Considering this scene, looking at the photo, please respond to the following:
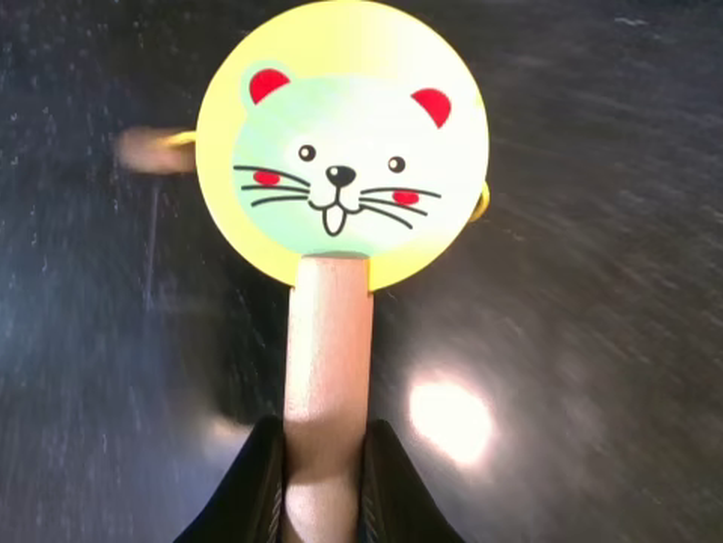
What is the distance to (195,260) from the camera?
0.12m

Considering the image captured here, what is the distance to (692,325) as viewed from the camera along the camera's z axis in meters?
0.14

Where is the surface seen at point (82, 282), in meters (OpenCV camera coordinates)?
(-0.072, 0.003, 0.121)

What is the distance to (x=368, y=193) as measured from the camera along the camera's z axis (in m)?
0.08

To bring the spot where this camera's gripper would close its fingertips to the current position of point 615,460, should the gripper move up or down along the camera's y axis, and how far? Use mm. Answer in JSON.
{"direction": "down", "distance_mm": 21}

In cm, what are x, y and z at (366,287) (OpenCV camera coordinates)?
(0.1, 0.3, 8.0)

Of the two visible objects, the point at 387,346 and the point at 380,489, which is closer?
the point at 380,489

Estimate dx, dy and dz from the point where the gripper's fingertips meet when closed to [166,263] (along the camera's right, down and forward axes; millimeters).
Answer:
(-43, -34, 24)

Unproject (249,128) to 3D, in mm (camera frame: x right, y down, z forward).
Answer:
(-18, -23, 78)

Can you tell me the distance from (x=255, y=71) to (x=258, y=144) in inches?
0.45

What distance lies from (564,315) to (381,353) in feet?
0.16

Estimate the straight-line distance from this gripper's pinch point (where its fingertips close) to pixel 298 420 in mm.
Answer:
22

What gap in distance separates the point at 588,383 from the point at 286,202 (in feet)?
0.34

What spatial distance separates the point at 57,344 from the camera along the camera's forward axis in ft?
0.40

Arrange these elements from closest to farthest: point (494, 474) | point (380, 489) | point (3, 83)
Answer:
point (380, 489)
point (3, 83)
point (494, 474)

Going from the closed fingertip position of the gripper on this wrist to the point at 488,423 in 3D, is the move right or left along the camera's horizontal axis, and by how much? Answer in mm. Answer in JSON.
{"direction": "right", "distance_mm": 42}

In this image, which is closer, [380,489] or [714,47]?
[380,489]

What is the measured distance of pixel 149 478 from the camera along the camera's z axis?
12.8cm

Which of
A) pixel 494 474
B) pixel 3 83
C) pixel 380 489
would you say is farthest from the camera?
pixel 494 474

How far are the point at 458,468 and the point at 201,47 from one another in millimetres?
129

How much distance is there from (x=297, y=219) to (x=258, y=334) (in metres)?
0.06

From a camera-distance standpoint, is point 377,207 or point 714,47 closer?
point 377,207

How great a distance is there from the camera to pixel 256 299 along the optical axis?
0.414 ft

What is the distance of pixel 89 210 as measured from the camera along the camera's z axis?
0.393 feet

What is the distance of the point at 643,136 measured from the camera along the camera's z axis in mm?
133

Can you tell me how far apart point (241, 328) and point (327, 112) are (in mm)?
68

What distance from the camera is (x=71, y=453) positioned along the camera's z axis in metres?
0.12
